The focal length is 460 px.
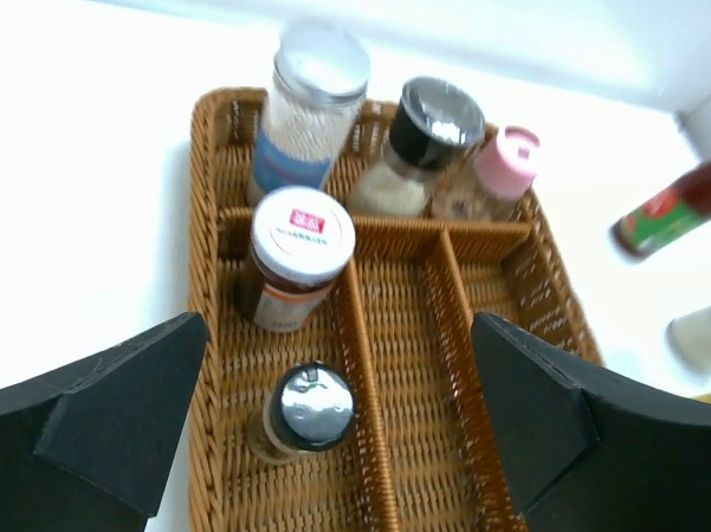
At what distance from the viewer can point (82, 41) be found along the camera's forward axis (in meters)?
0.420

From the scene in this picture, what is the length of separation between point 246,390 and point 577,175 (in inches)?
18.47

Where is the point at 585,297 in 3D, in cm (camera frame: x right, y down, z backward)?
(23.2, 3.2, -46.5)

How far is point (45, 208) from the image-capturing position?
0.334 meters

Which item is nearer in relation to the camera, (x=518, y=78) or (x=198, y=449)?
(x=198, y=449)

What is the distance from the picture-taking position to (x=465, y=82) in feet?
1.906

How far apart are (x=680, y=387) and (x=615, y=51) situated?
1.476 feet

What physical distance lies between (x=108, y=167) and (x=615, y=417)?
0.395 m

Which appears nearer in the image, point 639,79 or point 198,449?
point 198,449

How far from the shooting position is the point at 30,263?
1.026 ft

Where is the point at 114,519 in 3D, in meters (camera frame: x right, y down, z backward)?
(-0.051, 0.054, -0.096)

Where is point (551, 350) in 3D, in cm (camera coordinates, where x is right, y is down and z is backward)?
(4.5, 1.9, -10.5)

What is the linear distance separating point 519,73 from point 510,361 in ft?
2.073

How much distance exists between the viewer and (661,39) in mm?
621

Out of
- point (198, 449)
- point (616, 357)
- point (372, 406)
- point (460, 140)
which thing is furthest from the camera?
point (616, 357)

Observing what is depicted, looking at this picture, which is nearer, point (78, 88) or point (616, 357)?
point (78, 88)

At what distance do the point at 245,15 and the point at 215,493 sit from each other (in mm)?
486

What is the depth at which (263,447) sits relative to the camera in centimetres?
26.6

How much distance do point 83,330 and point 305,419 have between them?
0.613 feet

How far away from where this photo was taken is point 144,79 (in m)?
0.422

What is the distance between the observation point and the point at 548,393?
91mm

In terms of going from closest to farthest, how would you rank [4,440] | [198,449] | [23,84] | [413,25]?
[4,440], [198,449], [23,84], [413,25]

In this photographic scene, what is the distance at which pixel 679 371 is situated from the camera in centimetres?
45.8
